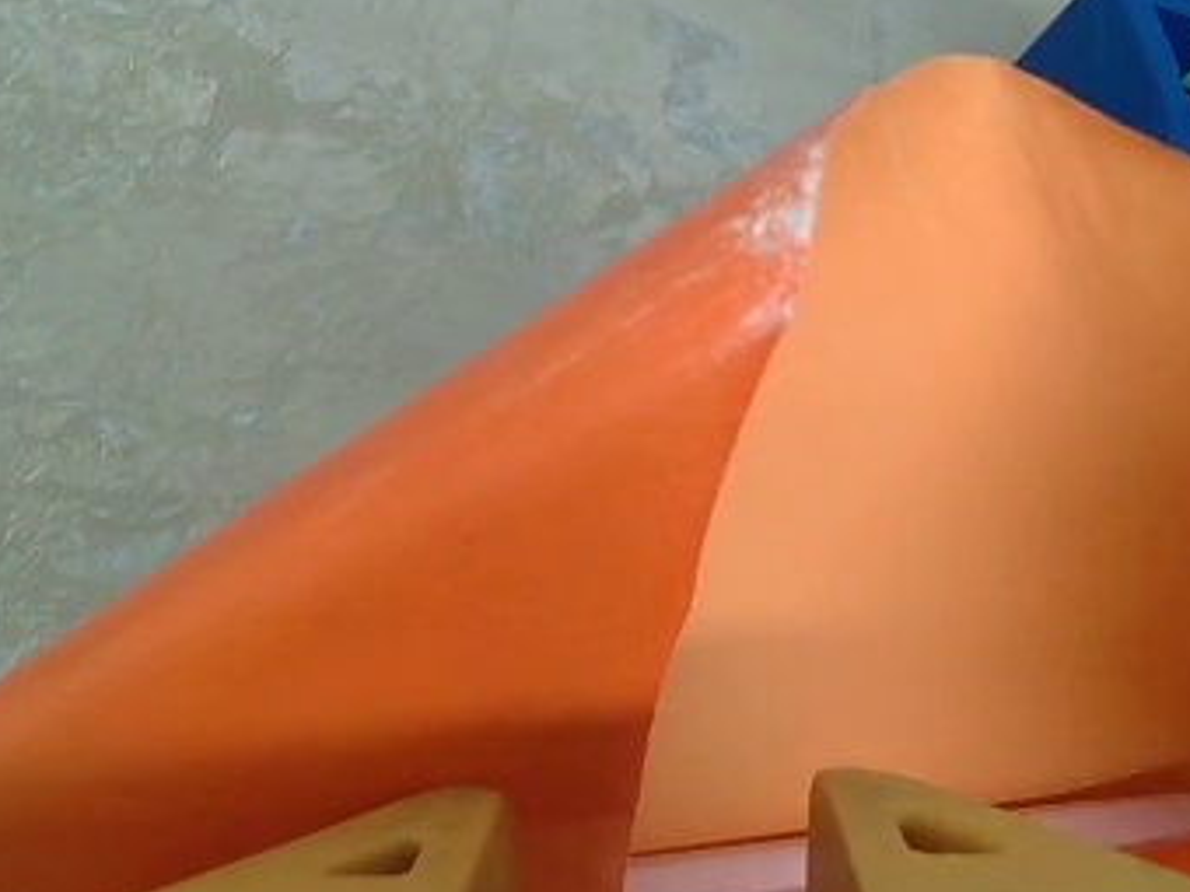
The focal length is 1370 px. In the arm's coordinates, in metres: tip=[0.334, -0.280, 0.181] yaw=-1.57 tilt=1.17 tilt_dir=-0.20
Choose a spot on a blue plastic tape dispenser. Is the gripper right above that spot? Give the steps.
Blue plastic tape dispenser: pixel (1153, 89)
Going straight down, the gripper lands at: (652, 838)
Gap right in the picture ≈ 0.201 m
Gap up in the picture ≈ 0.268 m
Picture right, in the arm's axes = (cos(yaw), sin(yaw)) = (cos(-1.57), sin(-1.57)) = (0.001, -1.000)
Picture up, in the arm's axes = (-sin(yaw), cos(yaw)) = (1.000, 0.001)
Move = gap right · picture right + gap up · picture up = 0.201 · (0.001, -1.000) + 0.268 · (1.000, 0.001) = (0.268, -0.201) m
New position = tip + move = (0.334, -0.280) + (0.268, -0.201) = (0.602, -0.481) m
Distance to move = √(0.268² + (-0.201)²) = 0.335 m
Lined up (within 0.02 m)? 0.335 ≥ 0.02, so no
